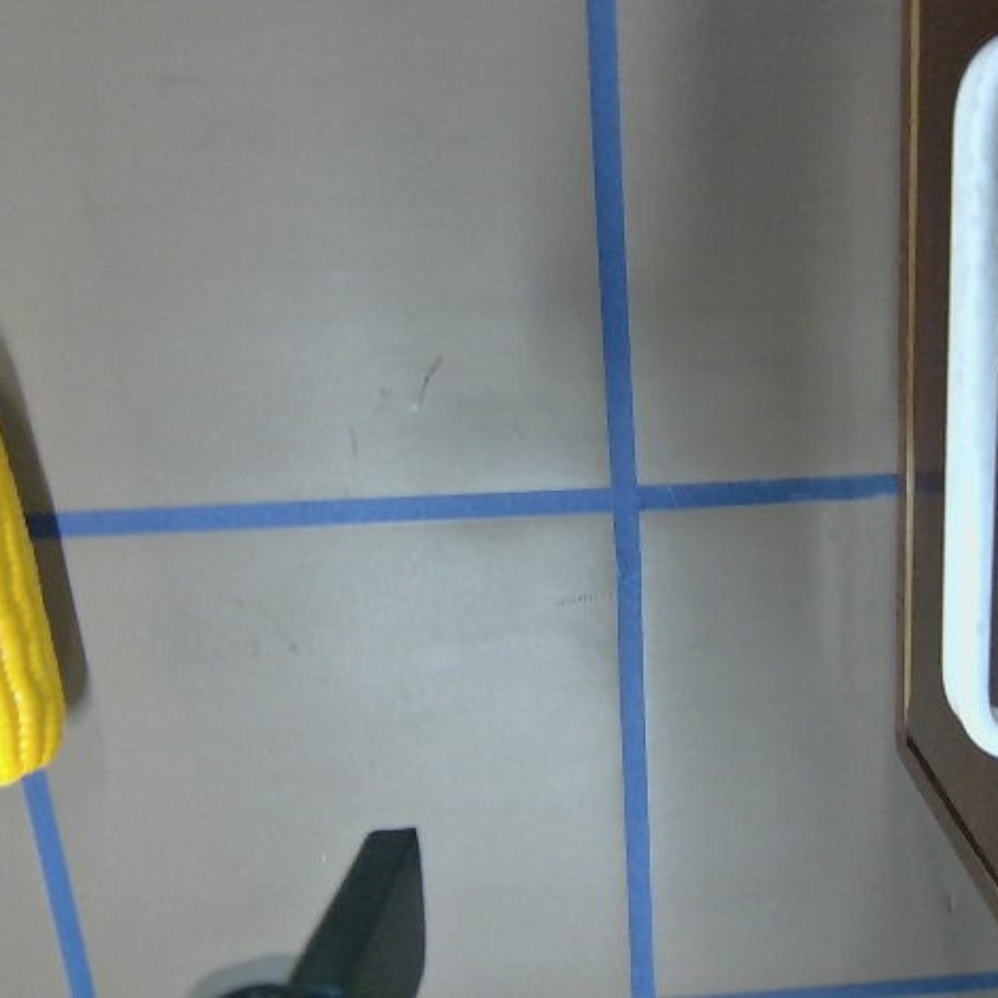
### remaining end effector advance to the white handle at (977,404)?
Estimated 6.9 centimeters.

